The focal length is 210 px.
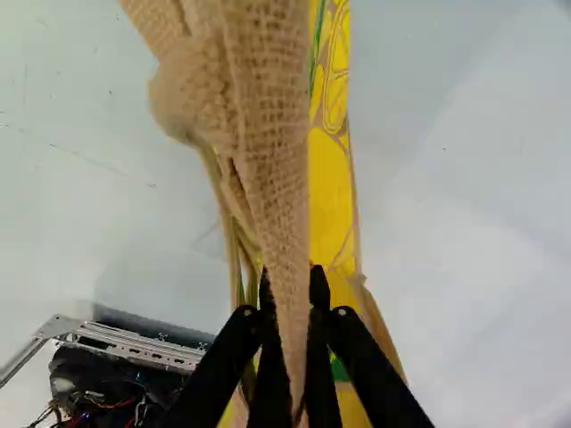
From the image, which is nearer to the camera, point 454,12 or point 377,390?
point 377,390

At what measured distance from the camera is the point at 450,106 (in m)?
0.372

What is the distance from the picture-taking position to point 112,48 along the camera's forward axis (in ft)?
1.034

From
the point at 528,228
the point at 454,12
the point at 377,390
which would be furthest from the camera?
the point at 528,228

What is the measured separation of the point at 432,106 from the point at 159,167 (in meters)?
0.502

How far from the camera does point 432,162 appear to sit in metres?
0.413

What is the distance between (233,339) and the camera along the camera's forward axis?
0.109 m

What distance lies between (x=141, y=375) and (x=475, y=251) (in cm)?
82.0

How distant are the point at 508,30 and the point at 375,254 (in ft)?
1.486

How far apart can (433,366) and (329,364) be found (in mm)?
852

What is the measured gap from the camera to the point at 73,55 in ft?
1.033

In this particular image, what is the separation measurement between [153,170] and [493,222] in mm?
724

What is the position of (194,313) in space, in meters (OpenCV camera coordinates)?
(-0.257, 0.235, 0.551)

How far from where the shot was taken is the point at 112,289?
505 mm

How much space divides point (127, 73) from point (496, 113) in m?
0.637

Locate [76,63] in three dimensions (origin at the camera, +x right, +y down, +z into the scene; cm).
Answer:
(-34.0, -24.9, 31.9)

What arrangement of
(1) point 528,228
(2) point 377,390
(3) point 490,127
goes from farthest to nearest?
1. (1) point 528,228
2. (3) point 490,127
3. (2) point 377,390

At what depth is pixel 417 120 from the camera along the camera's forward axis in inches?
14.97

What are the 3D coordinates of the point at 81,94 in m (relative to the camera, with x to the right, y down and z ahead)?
(-0.346, -0.209, 0.338)

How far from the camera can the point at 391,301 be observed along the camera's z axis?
0.561 metres

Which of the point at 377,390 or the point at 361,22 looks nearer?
the point at 377,390

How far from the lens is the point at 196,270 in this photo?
0.494m

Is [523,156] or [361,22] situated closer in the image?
[361,22]
